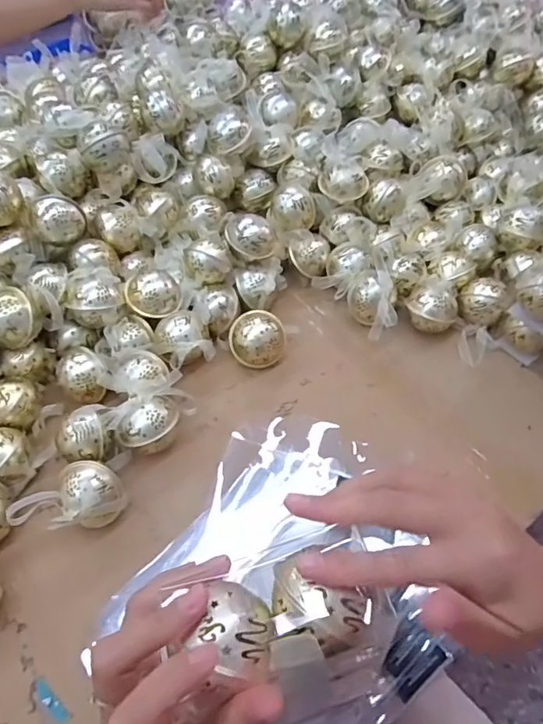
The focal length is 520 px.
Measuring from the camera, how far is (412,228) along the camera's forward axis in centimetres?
64.6

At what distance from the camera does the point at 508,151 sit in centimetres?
74.2

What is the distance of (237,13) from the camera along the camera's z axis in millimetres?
785

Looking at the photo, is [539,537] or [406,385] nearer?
[406,385]

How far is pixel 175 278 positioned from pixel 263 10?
44.7cm

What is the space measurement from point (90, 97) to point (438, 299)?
1.597 ft

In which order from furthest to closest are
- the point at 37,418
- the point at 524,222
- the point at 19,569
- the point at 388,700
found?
the point at 524,222 > the point at 37,418 > the point at 19,569 > the point at 388,700

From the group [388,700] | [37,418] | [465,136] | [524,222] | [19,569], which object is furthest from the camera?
[465,136]

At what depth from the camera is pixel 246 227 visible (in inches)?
23.24

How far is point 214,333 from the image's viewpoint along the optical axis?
597 millimetres

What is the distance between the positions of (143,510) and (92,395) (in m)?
0.133

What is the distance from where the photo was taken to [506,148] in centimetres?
74.2

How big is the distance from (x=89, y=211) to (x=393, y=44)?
0.502 meters

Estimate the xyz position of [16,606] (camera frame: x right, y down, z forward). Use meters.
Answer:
(-0.214, 0.206, 0.435)

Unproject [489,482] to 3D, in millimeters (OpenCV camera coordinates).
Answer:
(208, 115, 493)

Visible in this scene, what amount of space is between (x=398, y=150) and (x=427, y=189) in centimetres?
7.5

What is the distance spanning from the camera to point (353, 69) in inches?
28.45

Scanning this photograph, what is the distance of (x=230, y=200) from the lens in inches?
26.33

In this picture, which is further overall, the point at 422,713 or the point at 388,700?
the point at 422,713

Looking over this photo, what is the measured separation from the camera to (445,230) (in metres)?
0.640

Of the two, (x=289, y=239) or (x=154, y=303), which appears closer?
(x=154, y=303)

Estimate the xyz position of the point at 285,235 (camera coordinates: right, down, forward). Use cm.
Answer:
(1.8, -15.7, 64.1)

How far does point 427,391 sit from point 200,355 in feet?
0.806
